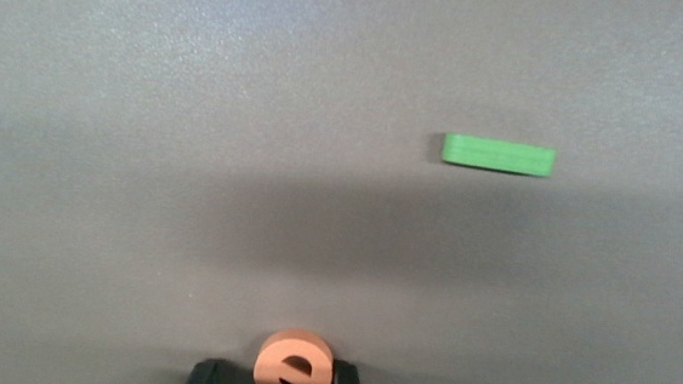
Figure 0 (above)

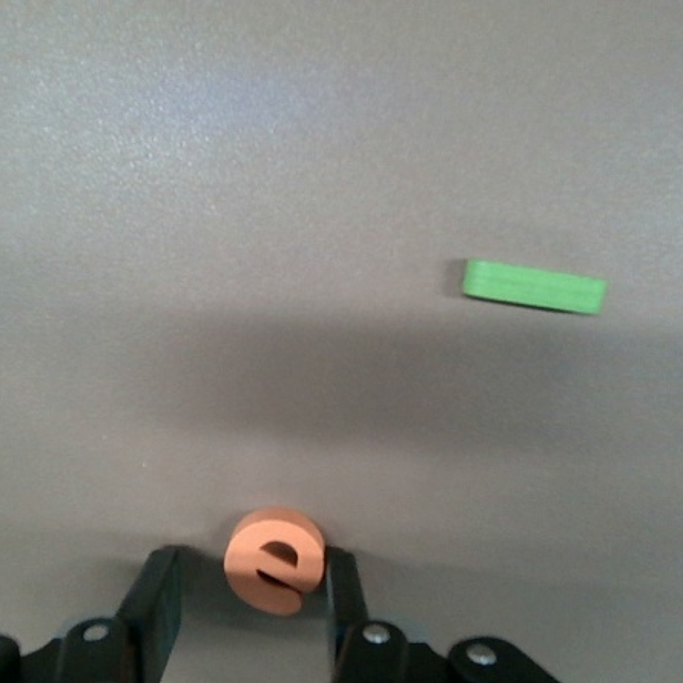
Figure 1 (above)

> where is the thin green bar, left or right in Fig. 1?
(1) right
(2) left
1
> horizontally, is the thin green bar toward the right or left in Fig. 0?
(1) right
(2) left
1
